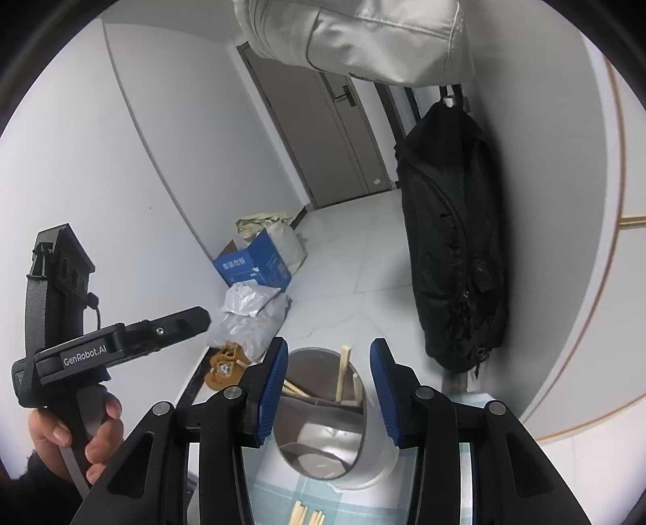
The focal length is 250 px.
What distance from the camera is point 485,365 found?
541 millimetres

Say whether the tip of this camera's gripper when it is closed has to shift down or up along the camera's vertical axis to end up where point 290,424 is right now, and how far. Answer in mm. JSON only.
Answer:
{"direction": "down", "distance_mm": 119}

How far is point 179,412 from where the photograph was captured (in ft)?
0.22

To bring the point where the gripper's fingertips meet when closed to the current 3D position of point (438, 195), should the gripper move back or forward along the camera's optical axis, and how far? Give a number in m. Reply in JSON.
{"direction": "forward", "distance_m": 0.117}

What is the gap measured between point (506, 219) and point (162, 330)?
38.0 centimetres

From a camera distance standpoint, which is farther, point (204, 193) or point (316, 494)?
point (204, 193)

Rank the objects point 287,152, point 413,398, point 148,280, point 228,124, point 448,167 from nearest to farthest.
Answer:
point 413,398
point 448,167
point 148,280
point 228,124
point 287,152

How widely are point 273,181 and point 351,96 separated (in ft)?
3.41

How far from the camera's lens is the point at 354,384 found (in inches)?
7.81

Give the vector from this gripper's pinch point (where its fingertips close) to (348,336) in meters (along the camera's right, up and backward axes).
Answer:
(0.074, -0.195, -0.892)

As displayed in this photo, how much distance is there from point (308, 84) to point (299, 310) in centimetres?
194.5

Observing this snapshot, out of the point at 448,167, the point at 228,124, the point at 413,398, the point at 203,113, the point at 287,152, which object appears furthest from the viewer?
the point at 287,152

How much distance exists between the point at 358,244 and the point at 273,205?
87.3 cm

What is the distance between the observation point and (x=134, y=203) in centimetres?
87.8

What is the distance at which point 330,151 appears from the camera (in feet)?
6.89

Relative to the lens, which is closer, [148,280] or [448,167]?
[448,167]

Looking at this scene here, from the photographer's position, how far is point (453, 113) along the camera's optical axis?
0.23 metres

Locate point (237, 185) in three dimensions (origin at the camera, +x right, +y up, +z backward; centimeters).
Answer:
(-66.5, 68.3, -161.3)

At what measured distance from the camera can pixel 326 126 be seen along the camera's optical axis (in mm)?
1950

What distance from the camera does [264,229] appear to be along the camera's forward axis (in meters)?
1.35

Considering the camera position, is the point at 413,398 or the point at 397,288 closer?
the point at 413,398

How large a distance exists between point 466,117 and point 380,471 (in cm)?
43.9

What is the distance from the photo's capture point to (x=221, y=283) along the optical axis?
135.9 cm

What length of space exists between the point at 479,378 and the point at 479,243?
1.851 ft

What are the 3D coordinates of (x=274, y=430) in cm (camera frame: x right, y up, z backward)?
(-5.8, -15.7, -22.4)

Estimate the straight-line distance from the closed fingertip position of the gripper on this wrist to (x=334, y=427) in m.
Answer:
0.15

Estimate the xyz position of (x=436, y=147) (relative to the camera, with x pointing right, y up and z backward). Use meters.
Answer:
(0.127, 0.159, -0.248)
